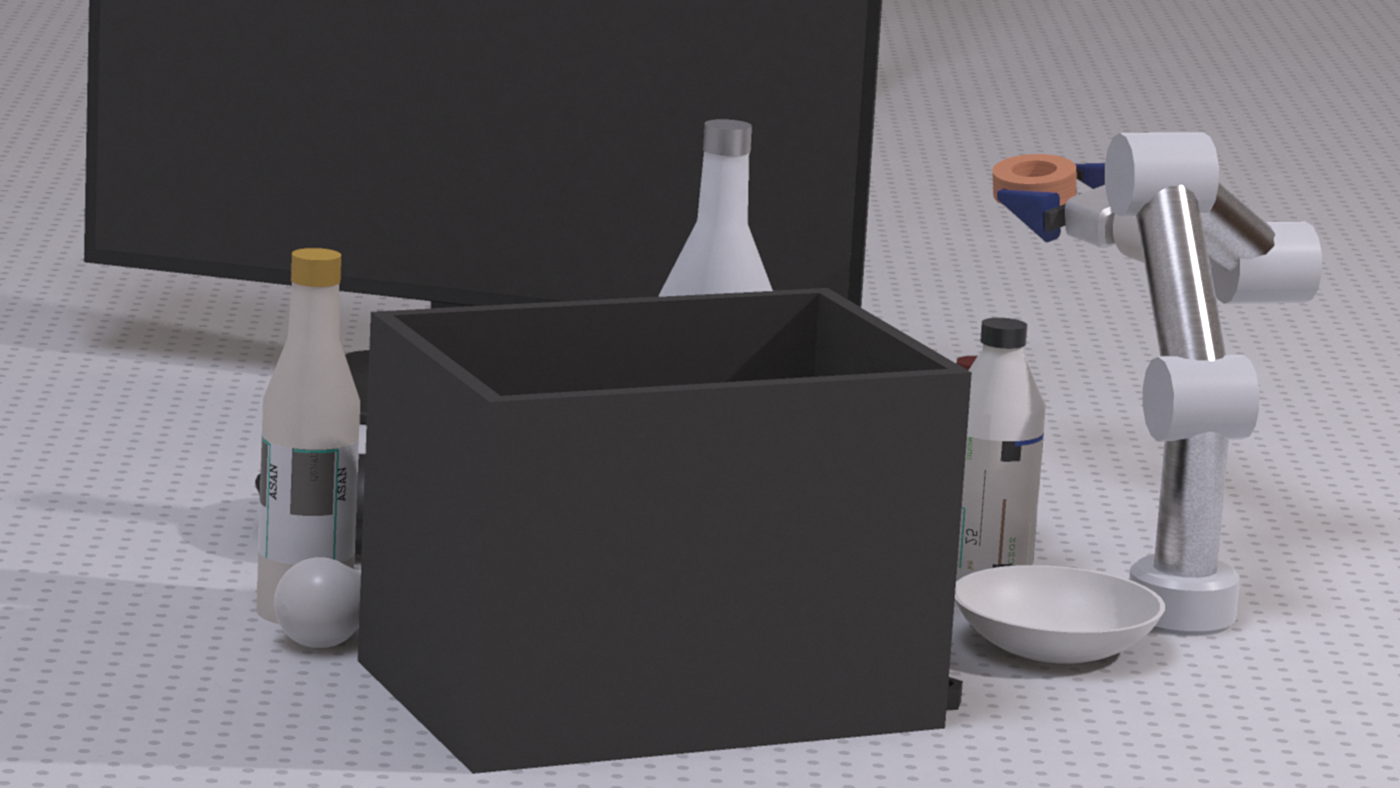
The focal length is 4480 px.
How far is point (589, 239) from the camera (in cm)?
322.8
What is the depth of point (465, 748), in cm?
255.4
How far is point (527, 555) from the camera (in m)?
2.521
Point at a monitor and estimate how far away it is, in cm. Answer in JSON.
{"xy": [474, 141], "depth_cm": 322.9}
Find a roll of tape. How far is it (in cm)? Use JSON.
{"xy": [1036, 175], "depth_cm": 314.8}
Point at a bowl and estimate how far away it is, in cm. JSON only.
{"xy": [1057, 611], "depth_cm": 286.2}
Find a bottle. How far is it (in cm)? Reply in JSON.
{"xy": [308, 435], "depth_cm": 274.4}
